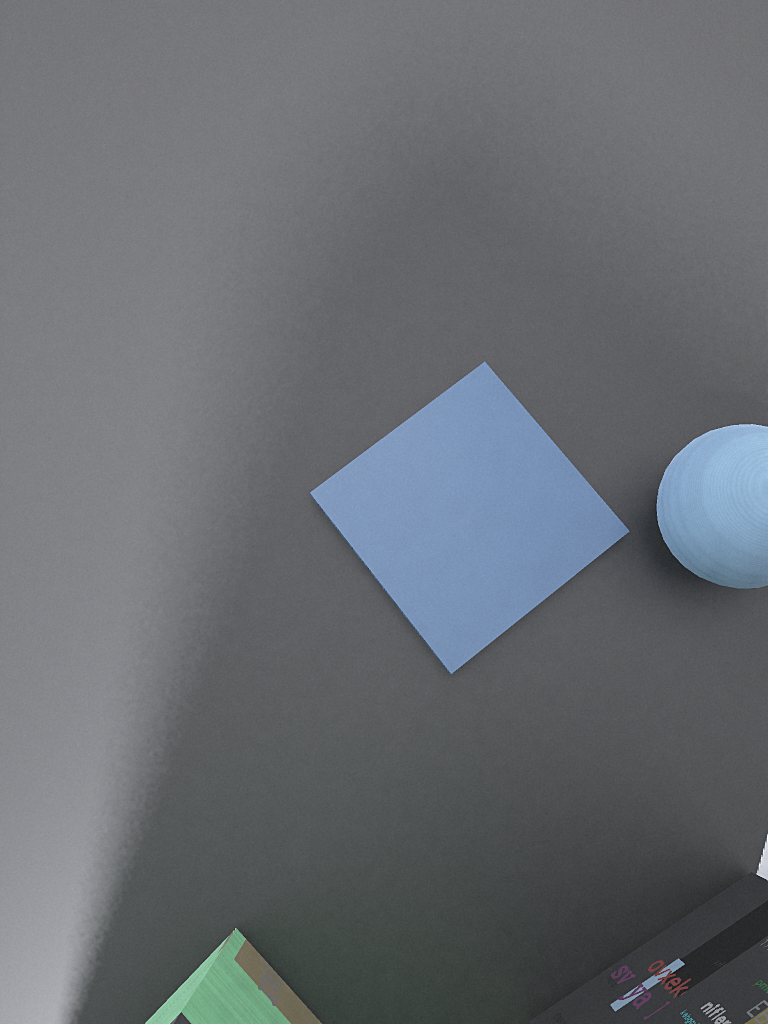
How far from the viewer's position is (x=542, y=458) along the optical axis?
20.5cm

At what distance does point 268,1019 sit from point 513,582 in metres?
0.10

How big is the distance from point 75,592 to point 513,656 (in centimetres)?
10.5

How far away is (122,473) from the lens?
0.21 m

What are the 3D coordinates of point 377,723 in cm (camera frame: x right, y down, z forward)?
(-0.2, 4.9, 19.7)

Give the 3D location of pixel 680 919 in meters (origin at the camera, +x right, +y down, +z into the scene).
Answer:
(0.065, 0.090, 0.187)

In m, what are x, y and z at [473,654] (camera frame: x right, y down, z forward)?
(0.020, 0.033, 0.195)

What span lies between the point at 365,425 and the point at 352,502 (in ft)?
0.07

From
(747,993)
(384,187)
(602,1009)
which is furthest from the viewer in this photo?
(384,187)

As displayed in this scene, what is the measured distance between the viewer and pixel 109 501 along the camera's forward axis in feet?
0.68

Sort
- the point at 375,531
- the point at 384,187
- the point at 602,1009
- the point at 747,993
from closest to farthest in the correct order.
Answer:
the point at 747,993 < the point at 602,1009 < the point at 375,531 < the point at 384,187

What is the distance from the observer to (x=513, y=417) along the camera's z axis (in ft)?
0.68

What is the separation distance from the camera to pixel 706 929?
0.574 feet

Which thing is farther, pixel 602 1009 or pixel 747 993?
pixel 602 1009

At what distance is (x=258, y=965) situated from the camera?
180 mm

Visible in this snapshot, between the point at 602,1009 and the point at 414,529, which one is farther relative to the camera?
the point at 414,529

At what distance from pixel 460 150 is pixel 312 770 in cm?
16.3

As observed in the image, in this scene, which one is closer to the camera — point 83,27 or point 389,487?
point 389,487

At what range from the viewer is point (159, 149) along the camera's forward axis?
0.23m

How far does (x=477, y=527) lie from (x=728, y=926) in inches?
3.82

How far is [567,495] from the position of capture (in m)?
0.20

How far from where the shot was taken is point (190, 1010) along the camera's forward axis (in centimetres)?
14.1

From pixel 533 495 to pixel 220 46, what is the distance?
151 millimetres
